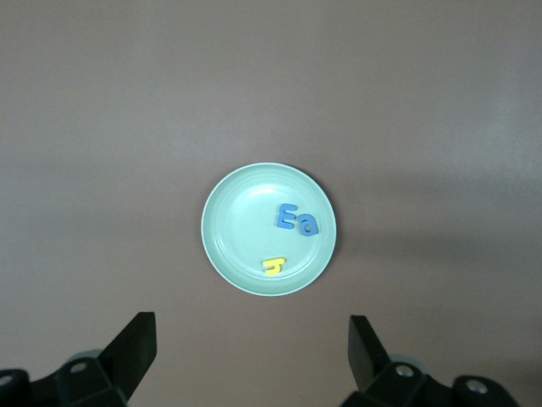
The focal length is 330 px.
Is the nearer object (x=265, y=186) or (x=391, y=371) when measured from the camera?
(x=391, y=371)

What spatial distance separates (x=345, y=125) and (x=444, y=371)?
407 millimetres

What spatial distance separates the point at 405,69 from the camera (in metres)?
0.450

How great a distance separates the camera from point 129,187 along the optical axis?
528 millimetres

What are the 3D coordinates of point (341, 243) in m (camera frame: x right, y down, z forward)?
(0.103, 0.055, 0.496)

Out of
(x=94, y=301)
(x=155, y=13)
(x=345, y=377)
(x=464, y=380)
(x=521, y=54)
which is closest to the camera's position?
(x=464, y=380)

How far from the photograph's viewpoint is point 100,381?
97 mm

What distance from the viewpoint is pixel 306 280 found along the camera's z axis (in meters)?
0.487

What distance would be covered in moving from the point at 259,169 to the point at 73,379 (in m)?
0.399

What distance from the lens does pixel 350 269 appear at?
0.500m

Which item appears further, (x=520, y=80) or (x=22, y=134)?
(x=22, y=134)

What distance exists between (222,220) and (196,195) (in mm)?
58

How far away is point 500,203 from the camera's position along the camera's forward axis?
45.8cm

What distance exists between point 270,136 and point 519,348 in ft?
1.594

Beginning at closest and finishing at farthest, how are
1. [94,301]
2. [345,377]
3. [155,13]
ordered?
[155,13] < [345,377] < [94,301]

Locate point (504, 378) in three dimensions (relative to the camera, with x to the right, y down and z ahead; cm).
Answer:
(34.9, 25.9, 49.3)

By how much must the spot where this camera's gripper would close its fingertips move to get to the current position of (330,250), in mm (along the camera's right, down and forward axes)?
(93, 0, 309)

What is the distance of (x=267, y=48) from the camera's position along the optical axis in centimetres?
47.0

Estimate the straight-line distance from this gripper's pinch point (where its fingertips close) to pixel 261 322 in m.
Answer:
0.388

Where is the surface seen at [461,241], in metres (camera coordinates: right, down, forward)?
(0.273, 0.049, 0.472)

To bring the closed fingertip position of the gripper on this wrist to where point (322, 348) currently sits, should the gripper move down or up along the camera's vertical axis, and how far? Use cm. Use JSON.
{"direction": "down", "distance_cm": 16.4}

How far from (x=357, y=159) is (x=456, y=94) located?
157mm

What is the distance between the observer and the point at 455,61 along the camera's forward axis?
44.0 centimetres

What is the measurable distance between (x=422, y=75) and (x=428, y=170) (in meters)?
0.131

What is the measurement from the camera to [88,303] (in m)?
0.569

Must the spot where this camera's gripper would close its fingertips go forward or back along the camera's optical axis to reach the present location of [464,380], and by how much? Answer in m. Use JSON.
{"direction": "back", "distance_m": 0.065}

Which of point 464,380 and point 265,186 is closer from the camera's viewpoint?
point 464,380
